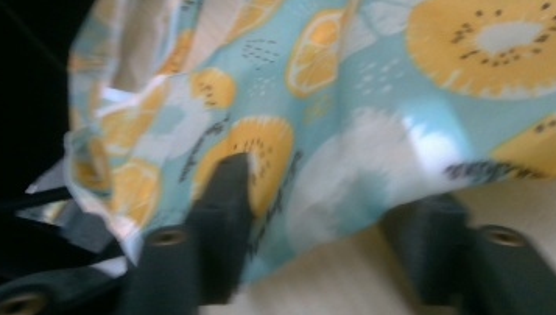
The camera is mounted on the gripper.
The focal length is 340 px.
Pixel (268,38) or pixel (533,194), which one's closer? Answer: pixel (533,194)
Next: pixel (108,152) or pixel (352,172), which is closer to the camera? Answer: pixel (352,172)
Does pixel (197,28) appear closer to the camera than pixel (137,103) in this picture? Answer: no
